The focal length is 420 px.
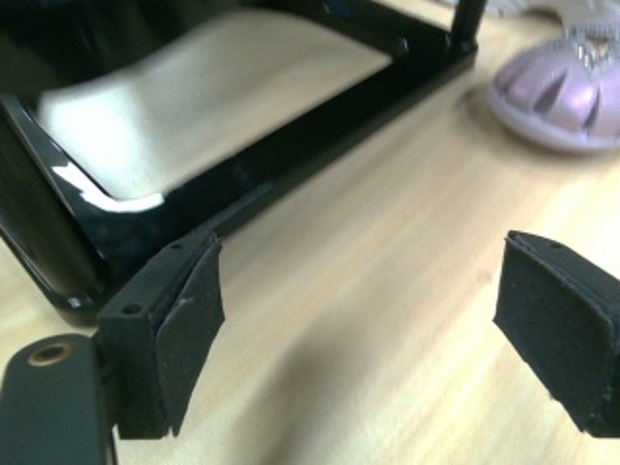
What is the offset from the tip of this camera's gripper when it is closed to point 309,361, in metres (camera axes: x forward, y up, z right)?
(0.027, -0.036, -0.013)

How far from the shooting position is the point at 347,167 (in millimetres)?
199

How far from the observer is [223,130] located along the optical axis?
0.216m

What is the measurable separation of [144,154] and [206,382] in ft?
0.385

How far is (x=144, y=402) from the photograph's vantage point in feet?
0.212

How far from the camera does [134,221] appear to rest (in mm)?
158

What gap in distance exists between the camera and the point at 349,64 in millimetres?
262

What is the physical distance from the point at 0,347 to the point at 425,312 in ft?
0.476

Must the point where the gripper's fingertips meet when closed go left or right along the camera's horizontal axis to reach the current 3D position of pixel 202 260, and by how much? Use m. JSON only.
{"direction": "left", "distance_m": 0.034}

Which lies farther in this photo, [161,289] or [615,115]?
[615,115]

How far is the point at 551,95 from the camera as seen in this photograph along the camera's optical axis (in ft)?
0.615

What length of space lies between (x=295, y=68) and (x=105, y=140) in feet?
0.386

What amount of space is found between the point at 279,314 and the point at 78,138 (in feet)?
0.460

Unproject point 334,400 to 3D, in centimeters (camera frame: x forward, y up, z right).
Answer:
(13.2, -5.3, 0.8)

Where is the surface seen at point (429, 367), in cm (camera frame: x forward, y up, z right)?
(13.9, -4.5, 4.0)

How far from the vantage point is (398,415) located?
0.424 ft

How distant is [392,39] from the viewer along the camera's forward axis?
0.263 metres

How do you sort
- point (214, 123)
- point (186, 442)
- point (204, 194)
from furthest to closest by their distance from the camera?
point (214, 123), point (204, 194), point (186, 442)

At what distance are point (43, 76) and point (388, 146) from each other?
0.522 feet

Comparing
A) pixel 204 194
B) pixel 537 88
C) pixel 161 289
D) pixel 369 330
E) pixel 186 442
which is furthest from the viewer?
pixel 537 88

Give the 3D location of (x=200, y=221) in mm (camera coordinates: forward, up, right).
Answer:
(159, 4, -41)

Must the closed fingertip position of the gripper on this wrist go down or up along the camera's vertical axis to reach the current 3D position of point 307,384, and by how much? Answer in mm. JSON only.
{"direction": "down", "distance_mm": 42}

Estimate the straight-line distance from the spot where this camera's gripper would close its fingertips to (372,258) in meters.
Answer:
0.055

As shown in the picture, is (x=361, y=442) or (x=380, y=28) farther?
(x=380, y=28)

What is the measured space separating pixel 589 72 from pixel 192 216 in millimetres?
185

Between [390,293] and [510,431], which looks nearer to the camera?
[510,431]

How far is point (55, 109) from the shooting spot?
0.730 feet
